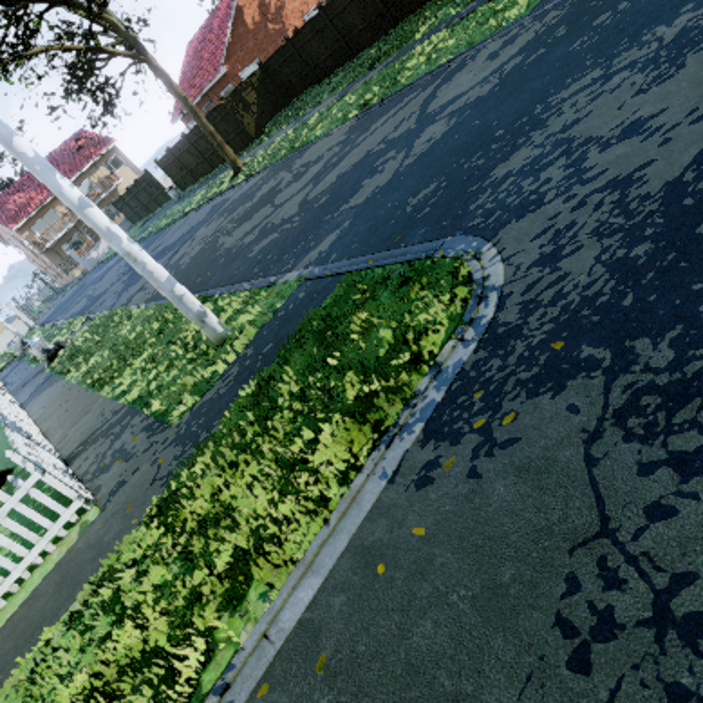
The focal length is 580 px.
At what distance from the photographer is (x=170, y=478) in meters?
6.13

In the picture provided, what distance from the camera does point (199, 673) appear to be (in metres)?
3.77

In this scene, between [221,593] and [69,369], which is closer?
[221,593]

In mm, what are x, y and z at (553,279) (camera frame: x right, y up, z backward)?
(1526, 543, -4258)

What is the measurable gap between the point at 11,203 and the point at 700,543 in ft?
220

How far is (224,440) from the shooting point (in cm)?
615

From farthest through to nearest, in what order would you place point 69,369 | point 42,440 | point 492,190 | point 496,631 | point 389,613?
1. point 69,369
2. point 42,440
3. point 492,190
4. point 389,613
5. point 496,631

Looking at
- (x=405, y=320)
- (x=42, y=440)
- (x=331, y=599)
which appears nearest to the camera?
(x=331, y=599)

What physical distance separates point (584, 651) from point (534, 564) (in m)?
0.48

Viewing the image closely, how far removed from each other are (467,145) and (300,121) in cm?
1667

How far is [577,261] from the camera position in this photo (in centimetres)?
422

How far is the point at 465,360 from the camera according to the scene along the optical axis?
4.29m

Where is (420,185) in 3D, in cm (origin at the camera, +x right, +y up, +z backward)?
(97, 229, -794)

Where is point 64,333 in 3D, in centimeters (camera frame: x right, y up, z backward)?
(-1160, 74, -2421)

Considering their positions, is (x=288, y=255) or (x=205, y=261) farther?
(x=205, y=261)

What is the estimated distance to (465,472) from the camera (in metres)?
3.47

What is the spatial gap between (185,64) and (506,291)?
158 feet

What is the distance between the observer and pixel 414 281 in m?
5.74

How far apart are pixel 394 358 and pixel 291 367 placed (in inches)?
66.6

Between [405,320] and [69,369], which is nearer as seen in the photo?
[405,320]

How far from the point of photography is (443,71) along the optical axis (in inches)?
488

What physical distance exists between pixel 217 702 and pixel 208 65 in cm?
4218

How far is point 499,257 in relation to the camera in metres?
5.03
